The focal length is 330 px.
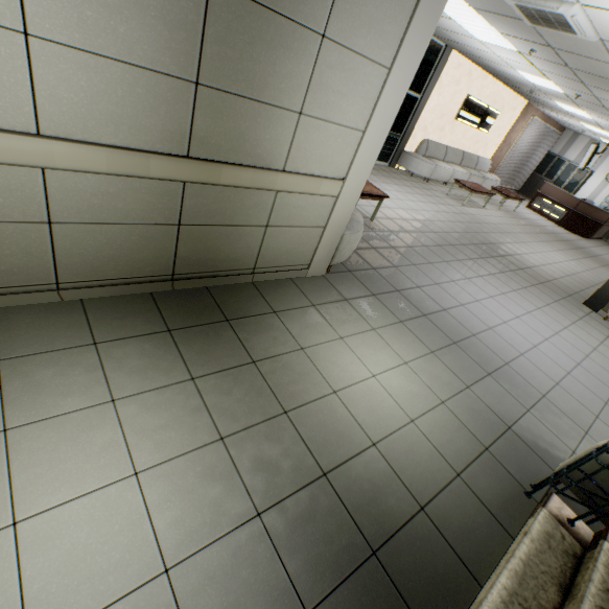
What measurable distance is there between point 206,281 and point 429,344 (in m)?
2.52

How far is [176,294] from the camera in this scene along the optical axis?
9.85 feet

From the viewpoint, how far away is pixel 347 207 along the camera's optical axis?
141 inches

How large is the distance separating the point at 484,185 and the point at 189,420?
587 inches

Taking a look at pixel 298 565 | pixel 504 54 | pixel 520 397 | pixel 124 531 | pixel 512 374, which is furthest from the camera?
pixel 504 54

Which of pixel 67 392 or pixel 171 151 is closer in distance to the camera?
pixel 67 392

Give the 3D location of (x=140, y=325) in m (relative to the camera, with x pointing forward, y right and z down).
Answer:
(2.60, -1.26, 0.17)

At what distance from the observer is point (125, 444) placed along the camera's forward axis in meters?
1.90

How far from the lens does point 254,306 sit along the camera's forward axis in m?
3.23

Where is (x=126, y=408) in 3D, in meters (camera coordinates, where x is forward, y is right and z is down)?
(2.06, -1.09, 0.65)

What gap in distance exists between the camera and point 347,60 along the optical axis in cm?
255

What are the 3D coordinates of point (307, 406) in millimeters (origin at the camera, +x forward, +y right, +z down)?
(2527, 25, 785)

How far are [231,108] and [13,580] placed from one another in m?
2.74

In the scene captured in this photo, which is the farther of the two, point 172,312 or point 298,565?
point 172,312

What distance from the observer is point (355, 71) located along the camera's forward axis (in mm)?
2647

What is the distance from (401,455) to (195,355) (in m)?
1.73

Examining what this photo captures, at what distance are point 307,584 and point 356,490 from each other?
0.61 metres

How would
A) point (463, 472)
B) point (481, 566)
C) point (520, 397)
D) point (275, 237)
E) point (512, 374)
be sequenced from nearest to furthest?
point (481, 566), point (463, 472), point (275, 237), point (520, 397), point (512, 374)

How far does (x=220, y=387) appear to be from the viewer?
7.90ft

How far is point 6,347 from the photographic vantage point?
212 cm

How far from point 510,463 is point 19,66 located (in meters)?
4.15

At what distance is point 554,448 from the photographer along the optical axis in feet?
10.2
